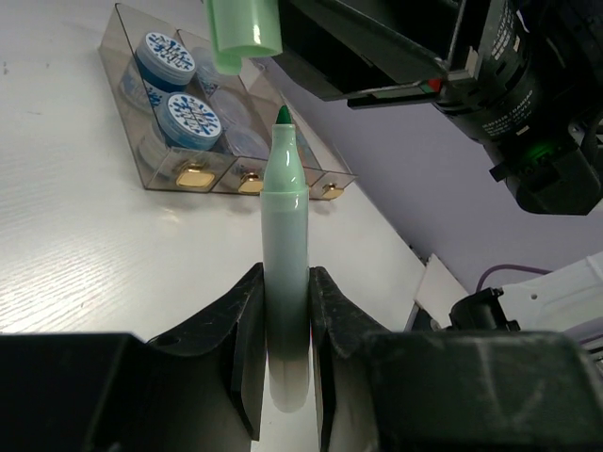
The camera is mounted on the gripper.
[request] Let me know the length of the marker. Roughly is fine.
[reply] I'd put the marker at 99 millimeters.
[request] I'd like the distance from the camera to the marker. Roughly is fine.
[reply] Around 112 millimeters.
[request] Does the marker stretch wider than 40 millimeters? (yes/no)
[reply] no
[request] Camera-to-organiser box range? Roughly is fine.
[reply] It's about 370 millimeters away.
